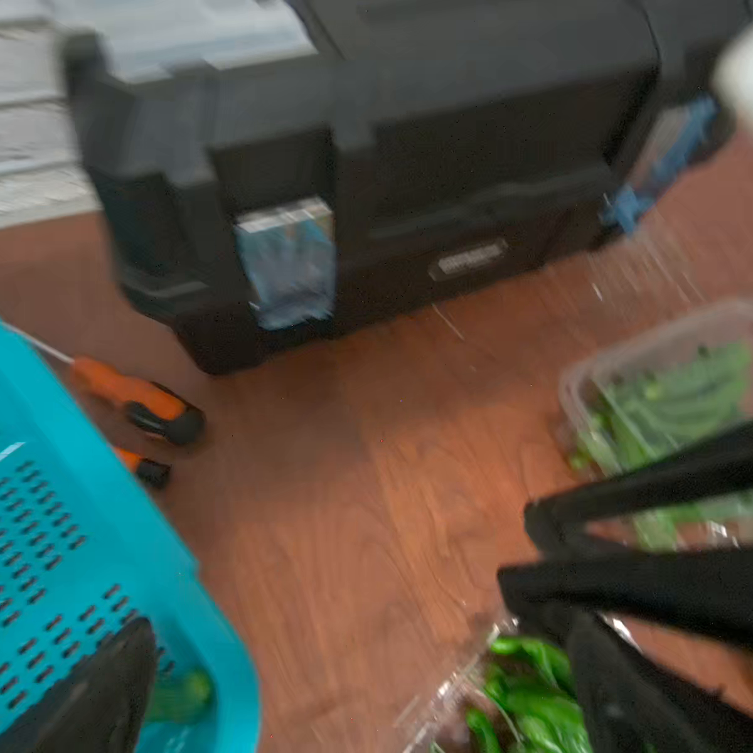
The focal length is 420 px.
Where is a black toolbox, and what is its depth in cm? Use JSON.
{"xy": [461, 123], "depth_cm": 20.0}
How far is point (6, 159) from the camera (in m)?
0.34
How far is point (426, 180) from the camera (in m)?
0.22
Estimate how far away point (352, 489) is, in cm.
28.6
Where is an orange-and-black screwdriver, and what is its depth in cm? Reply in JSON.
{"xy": [152, 406], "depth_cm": 26.4}
